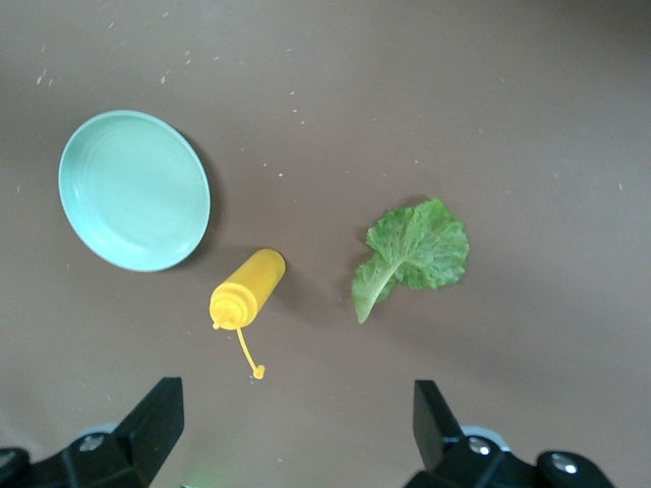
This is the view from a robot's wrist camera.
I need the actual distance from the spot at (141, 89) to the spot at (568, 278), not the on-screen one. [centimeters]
56.6 centimetres
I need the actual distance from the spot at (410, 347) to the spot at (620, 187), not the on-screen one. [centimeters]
31.1 centimetres
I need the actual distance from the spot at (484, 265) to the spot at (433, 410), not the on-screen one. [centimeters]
39.5 centimetres
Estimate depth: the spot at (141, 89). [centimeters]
47.3 centimetres
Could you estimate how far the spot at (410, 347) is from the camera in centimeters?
52.4 centimetres
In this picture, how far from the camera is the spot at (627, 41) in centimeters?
40.4 centimetres
